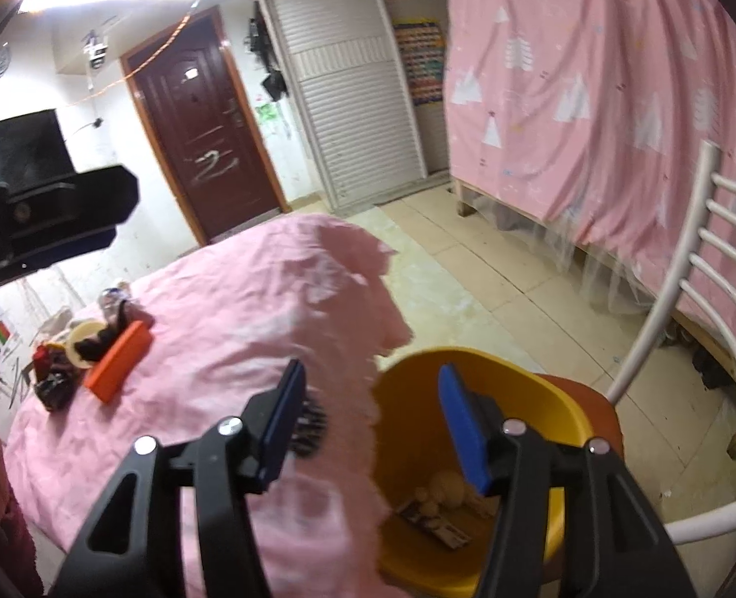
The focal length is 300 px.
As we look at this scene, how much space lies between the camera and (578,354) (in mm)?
876

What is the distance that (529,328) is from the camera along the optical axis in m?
1.031

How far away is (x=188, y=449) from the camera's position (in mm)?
67

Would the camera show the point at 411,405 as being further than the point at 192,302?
Yes

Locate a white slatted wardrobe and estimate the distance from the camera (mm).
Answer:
[351,106], 1667 mm

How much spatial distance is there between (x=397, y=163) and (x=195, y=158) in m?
1.658

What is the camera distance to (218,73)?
1.681 metres

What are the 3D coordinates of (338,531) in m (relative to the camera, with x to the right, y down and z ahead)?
(-0.014, 0.109, 0.110)

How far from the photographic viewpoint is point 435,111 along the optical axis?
1.879m

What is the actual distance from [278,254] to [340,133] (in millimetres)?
1809

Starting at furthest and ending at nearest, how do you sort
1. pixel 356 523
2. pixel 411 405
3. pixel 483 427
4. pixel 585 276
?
pixel 585 276, pixel 411 405, pixel 356 523, pixel 483 427

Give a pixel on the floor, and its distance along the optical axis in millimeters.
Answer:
(505, 291), 1203 millimeters

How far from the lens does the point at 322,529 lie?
110mm

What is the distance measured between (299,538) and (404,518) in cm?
31.3

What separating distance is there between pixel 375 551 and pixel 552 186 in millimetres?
1258

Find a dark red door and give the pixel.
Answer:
(204, 148)

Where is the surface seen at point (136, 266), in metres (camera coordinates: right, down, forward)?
(-1.652, -0.227, 1.691)

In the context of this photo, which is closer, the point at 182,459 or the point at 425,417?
the point at 182,459

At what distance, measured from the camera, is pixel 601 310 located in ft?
3.156

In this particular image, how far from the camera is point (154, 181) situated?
1.939m
